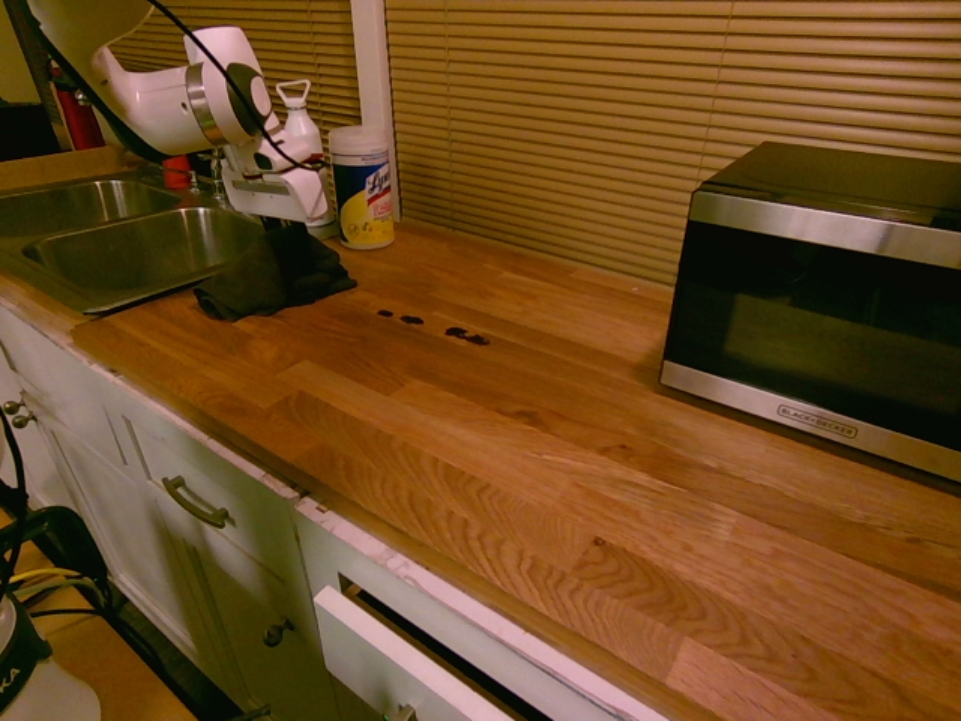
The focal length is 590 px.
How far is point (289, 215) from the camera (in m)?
0.862
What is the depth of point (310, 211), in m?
0.828
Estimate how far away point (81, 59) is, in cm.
57.3
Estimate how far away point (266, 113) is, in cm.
74.1
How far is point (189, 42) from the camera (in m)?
0.742
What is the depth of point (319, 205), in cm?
83.8
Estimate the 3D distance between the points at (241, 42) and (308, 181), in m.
0.182
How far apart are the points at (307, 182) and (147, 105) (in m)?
0.203
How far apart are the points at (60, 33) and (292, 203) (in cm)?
33.2
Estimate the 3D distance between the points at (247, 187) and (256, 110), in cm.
19.7
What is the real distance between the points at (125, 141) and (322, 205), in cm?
24.3
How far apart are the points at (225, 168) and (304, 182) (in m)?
0.168
